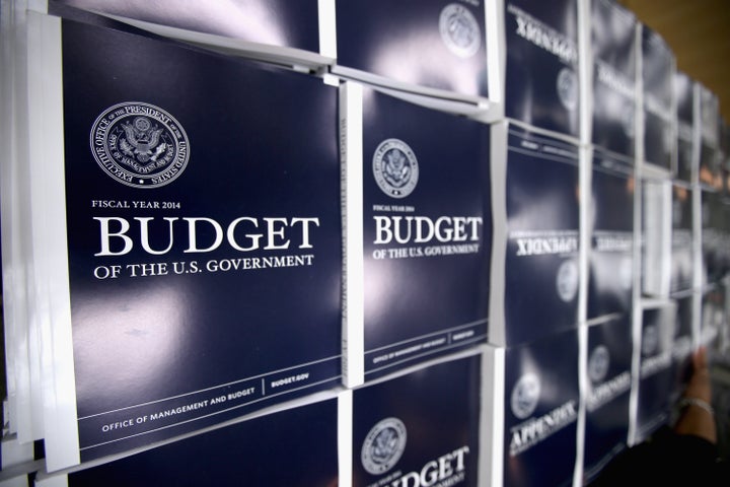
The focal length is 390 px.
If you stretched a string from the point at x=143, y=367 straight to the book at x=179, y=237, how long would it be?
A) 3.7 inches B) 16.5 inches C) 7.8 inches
A) 3.7 inches
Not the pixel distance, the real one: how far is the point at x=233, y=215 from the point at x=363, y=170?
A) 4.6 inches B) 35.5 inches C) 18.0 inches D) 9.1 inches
A) 4.6 inches
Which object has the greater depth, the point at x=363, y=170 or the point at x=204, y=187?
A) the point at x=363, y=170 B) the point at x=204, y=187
A) the point at x=363, y=170
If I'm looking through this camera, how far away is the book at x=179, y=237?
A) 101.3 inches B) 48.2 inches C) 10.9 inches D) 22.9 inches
C) 10.9 inches
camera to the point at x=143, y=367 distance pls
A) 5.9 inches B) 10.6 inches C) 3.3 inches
B) 10.6 inches
